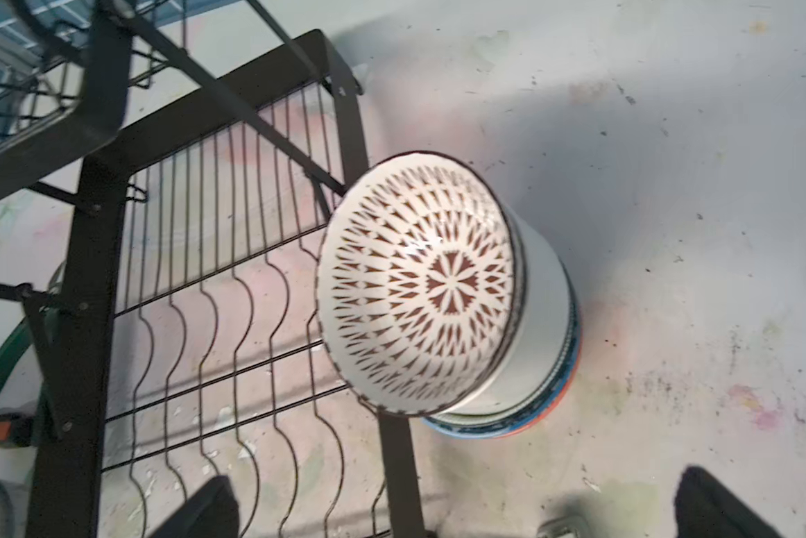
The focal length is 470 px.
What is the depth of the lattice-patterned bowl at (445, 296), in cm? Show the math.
Real span: about 14.7 cm
Opposite edges: (337, 208), (548, 408)
Span in the image = sqrt((548 - 337)^2 + (408 - 208)^2) = 291 px
Distance from the camera = focal length * real span / span in the image = 470 * 14.7 / 291 = 23.7 cm
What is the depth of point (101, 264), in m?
0.45
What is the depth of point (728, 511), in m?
0.08
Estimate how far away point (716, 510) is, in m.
0.08
